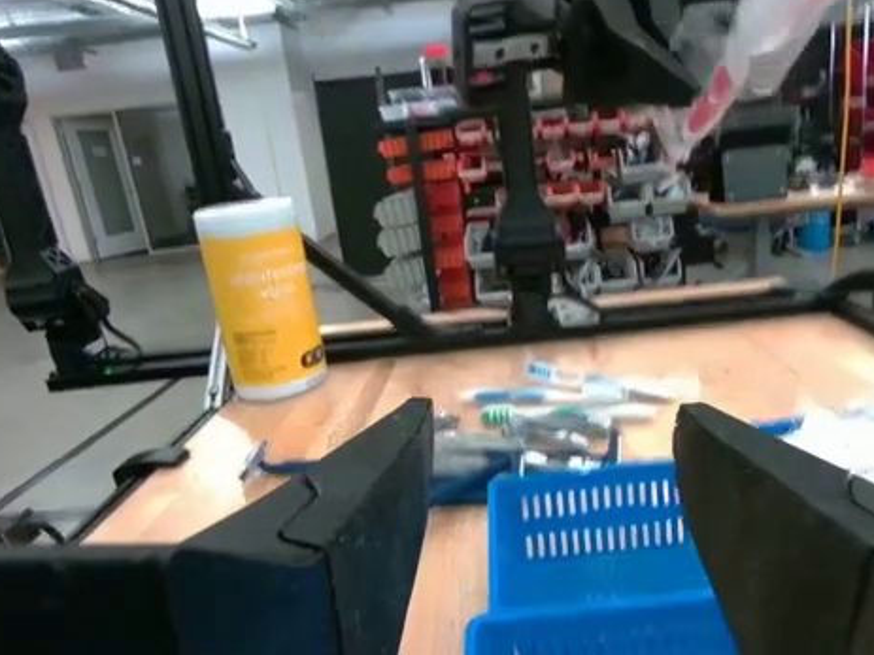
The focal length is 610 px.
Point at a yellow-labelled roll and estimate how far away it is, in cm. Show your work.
Pixel: (250, 238)
Endpoints: (241, 203), (287, 394)
Span in the image = √((287 − 241)² + (394 − 203)²) = 196 px
Physical span ≈ 21.0 cm
Depth = focal length × physical span ÷ span in the image = 610 × 21.0 ÷ 196 = 65.4 cm
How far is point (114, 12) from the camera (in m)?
4.812
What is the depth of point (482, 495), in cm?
44.0
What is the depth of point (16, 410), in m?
3.217
